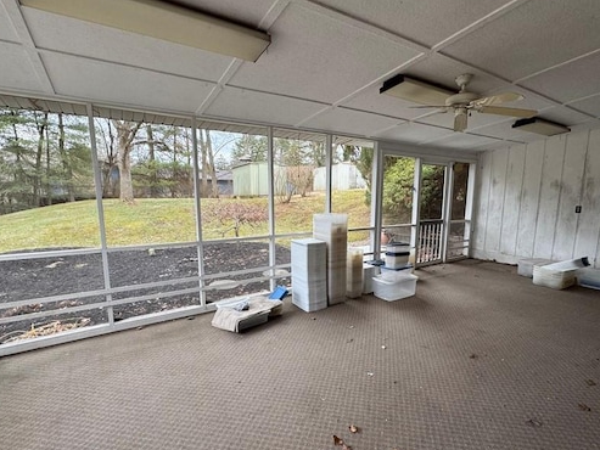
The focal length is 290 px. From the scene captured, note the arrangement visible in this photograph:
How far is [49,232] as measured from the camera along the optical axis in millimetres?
3150

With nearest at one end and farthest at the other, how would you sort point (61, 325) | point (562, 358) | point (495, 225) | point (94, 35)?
point (94, 35) < point (562, 358) < point (61, 325) < point (495, 225)

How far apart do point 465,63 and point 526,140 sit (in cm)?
400

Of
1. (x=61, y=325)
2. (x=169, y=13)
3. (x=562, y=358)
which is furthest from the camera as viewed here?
(x=61, y=325)

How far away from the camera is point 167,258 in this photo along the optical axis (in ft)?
13.1

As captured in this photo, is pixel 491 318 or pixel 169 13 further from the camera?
pixel 491 318

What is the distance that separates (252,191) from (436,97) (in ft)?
8.22

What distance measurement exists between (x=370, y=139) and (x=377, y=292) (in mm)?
2445

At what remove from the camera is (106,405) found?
2038mm

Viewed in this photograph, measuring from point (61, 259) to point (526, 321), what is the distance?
5.21 m

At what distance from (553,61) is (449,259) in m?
4.61

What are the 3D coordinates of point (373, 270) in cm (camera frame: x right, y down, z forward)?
(111, 70, 423)

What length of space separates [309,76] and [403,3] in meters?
0.98

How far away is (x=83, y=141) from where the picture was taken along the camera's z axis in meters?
3.18

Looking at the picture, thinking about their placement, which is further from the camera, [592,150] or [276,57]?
[592,150]

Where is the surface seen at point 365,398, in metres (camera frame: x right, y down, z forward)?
(0.48, 1.25, 1.97)

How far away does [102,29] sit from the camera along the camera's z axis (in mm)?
1812

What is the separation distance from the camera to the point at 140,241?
3498 millimetres

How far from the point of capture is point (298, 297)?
12.3 feet

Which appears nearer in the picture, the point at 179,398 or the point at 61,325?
the point at 179,398

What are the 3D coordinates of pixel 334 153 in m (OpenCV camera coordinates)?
(0.58, -1.14, 4.78)

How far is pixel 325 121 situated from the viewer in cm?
370

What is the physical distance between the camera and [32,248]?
3.05 meters
